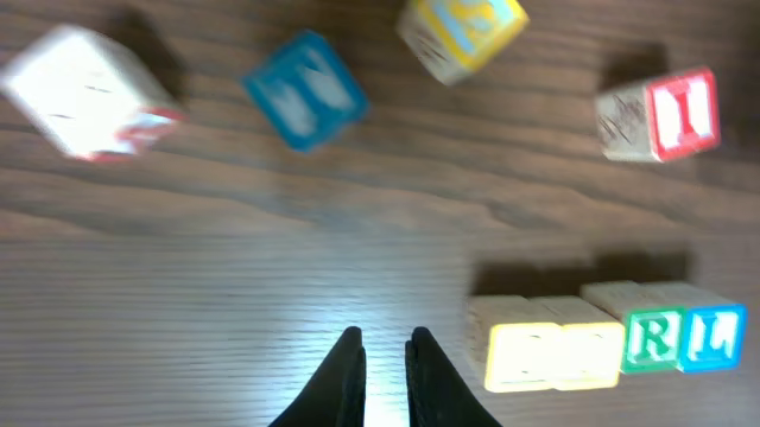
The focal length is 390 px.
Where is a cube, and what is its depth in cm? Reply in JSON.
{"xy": [656, 113], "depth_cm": 14.9}
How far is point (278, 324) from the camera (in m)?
0.172
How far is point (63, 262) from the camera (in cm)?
15.4
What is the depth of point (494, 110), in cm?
17.0
